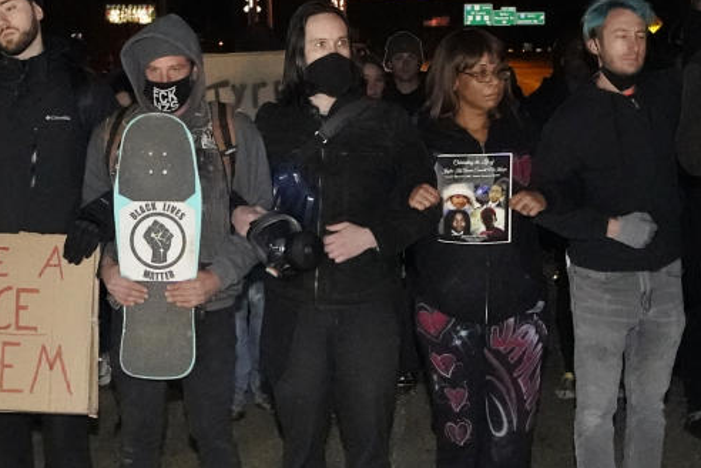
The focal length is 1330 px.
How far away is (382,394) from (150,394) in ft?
2.81

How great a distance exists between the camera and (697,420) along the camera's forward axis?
23.1 feet

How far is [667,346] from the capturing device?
5160mm

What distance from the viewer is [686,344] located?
716 centimetres

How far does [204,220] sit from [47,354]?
801 millimetres

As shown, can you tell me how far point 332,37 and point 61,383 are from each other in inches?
63.9

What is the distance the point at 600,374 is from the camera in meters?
5.20

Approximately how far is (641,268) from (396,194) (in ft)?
3.24

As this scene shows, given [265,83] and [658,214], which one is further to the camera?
[265,83]

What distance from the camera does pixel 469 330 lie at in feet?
16.8

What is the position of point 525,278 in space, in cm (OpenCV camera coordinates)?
(67, 17, 508)

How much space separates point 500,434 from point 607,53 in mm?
1529

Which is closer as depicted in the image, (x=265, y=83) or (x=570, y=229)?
(x=570, y=229)

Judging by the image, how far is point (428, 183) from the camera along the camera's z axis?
5.00 metres

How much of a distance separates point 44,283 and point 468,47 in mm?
1830

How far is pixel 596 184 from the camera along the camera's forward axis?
513cm

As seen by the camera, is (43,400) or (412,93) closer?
(43,400)

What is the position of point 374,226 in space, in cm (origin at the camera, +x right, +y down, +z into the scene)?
(9, -3, 487)

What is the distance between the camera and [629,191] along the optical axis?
511cm

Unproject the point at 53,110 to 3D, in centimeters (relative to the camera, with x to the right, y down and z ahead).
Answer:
(-111, -46, 500)

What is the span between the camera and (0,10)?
196 inches
